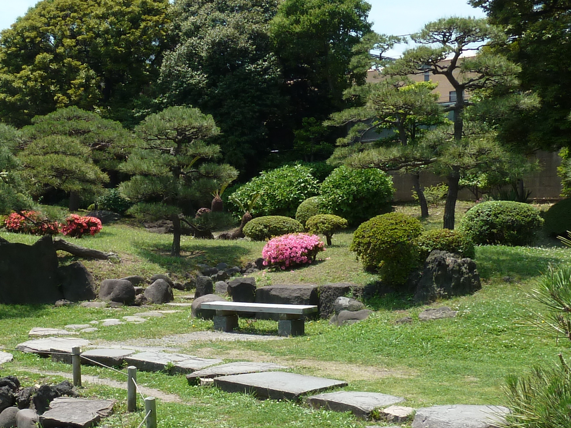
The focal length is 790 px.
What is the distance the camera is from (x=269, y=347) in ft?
39.0

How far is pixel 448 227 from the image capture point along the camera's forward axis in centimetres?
1672

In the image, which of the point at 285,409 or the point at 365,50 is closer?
the point at 285,409

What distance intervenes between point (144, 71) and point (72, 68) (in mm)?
3054

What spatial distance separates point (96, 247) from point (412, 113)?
8.40 meters

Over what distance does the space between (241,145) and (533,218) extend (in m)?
13.0

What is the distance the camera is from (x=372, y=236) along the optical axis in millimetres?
14806

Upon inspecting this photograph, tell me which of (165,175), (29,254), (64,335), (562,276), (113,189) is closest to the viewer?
(562,276)

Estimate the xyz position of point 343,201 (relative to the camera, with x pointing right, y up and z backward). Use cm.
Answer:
(148, 31, -2195)

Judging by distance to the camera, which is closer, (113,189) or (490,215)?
(490,215)

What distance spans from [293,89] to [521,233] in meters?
14.9

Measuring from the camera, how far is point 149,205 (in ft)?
68.3

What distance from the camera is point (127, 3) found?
103 feet

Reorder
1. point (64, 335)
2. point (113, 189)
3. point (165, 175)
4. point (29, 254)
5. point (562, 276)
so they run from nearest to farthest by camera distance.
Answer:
point (562, 276) < point (64, 335) < point (29, 254) < point (165, 175) < point (113, 189)

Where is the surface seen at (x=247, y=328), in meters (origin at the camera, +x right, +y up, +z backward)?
(-0.69, -2.02, -13.92)

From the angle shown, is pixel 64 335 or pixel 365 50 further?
pixel 365 50

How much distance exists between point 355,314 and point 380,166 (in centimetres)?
373

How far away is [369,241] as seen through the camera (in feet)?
48.6

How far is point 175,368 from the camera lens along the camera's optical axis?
10168mm

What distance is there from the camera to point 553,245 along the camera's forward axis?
2097 cm

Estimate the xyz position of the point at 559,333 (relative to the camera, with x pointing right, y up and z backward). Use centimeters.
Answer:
(97, -44, -301)

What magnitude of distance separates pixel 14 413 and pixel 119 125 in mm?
15153

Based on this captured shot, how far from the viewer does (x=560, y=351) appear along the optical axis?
35.9 feet
